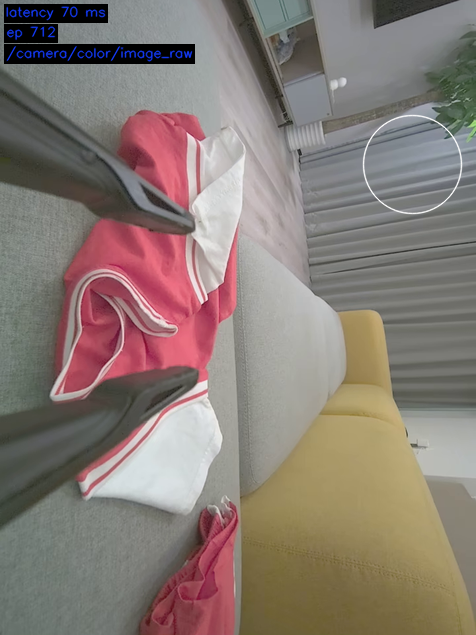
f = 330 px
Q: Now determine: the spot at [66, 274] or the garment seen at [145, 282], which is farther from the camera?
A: garment seen at [145, 282]
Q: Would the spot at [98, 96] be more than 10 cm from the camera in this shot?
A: Yes
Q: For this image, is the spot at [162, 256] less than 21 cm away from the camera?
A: No
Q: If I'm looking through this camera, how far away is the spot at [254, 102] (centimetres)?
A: 224.9
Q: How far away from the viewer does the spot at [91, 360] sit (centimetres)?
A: 22.0
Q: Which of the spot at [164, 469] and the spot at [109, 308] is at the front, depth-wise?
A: spot at [109, 308]
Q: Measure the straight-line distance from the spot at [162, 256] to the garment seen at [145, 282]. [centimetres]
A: 3.1
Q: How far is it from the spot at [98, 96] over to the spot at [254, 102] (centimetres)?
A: 242.0
